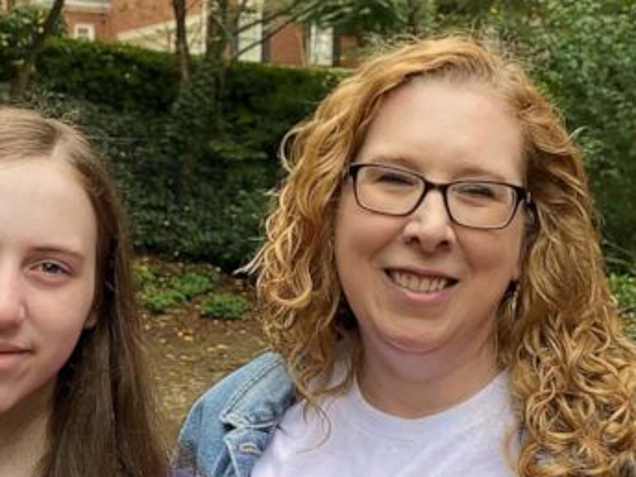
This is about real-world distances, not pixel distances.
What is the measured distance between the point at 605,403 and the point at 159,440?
715 mm

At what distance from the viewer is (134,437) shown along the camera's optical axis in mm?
2105

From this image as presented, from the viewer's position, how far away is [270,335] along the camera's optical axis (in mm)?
2151

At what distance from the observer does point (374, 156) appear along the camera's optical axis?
1.95 meters

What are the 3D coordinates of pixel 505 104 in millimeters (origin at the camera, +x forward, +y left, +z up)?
(1980, -280, 203)

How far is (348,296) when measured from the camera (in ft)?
6.61

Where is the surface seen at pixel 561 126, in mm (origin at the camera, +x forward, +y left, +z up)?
(2067, -378, 176)

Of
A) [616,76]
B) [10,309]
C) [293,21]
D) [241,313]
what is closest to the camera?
[10,309]

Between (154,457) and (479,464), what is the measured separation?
532 millimetres

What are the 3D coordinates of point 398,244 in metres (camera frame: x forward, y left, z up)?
(1.91, -0.11, -0.01)

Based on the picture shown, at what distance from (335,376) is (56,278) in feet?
1.60

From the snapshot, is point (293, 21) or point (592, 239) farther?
point (293, 21)

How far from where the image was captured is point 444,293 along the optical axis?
1.92 meters

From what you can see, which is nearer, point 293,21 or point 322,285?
point 322,285

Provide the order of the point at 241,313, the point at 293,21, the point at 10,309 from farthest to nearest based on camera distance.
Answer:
the point at 293,21
the point at 241,313
the point at 10,309

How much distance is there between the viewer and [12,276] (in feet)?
6.21

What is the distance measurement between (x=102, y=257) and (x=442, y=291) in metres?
0.57

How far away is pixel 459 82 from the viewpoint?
1978mm

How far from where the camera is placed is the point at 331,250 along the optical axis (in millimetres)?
2071

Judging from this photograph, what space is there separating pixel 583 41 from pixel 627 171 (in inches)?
52.7

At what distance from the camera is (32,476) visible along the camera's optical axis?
203 cm

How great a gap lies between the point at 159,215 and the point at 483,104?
14315 mm

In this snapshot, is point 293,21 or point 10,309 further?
point 293,21
